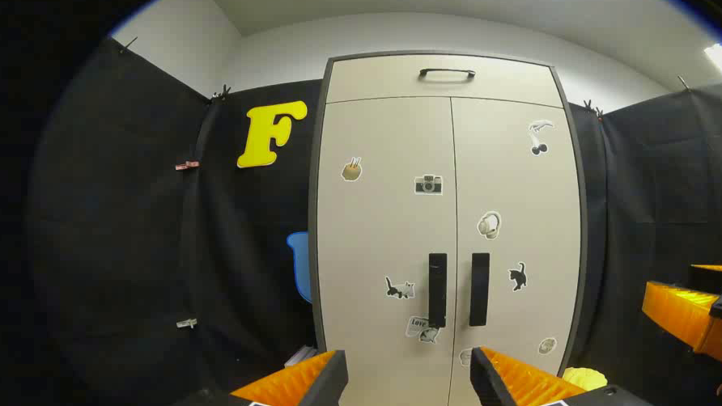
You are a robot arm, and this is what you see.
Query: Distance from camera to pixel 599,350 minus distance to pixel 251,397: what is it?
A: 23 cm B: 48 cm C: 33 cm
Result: B
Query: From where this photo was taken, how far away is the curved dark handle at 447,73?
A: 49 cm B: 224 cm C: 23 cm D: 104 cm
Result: A
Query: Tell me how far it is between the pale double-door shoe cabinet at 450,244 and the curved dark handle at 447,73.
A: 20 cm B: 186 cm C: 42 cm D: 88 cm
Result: C
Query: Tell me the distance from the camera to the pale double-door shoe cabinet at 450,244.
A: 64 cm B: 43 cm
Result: B
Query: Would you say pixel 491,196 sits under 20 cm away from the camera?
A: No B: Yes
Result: A
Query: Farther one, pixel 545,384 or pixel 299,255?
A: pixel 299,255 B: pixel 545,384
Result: A
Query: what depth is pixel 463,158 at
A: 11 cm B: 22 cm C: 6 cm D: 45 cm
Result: D
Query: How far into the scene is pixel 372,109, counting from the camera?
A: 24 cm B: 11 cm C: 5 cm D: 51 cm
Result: D
